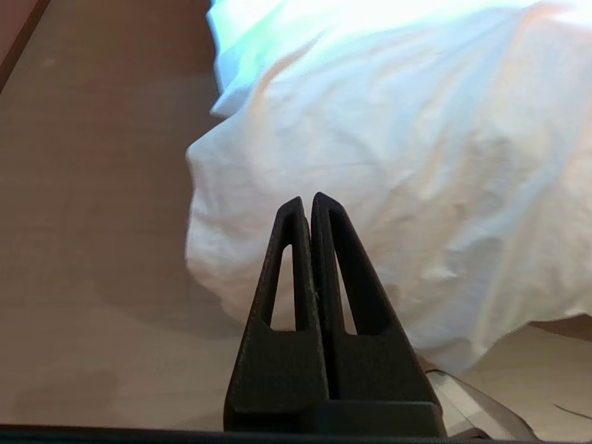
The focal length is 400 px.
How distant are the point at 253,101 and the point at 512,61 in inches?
13.37

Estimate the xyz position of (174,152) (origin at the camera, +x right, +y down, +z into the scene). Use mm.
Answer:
(-362, -211, 1183)

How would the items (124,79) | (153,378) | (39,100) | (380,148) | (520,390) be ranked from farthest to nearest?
(124,79) > (39,100) > (520,390) > (153,378) > (380,148)

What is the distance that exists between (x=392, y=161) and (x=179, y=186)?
0.762 meters

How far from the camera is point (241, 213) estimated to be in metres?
0.500

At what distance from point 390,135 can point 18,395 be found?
0.769 meters

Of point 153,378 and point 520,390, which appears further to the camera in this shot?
point 520,390

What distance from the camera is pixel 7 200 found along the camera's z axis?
93.7 cm

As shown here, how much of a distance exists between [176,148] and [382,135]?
862 millimetres

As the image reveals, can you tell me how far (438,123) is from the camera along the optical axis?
1.582 feet

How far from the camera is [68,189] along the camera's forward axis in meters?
1.003

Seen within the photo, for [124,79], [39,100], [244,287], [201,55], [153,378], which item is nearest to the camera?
[244,287]

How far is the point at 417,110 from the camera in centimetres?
48.4

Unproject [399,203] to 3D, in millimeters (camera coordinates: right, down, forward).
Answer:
(123, -23, 481)

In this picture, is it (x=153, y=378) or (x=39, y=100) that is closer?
(x=153, y=378)

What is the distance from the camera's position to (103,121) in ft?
3.949

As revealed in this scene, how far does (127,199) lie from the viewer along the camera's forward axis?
3.371ft

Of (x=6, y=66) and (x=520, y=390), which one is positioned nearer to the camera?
(x=520, y=390)

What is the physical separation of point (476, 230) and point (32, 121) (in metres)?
1.224

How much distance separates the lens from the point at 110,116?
122.3 centimetres

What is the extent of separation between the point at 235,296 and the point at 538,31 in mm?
566

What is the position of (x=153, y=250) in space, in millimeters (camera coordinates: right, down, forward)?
(-341, 67, 945)

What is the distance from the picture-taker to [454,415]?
1.951 feet
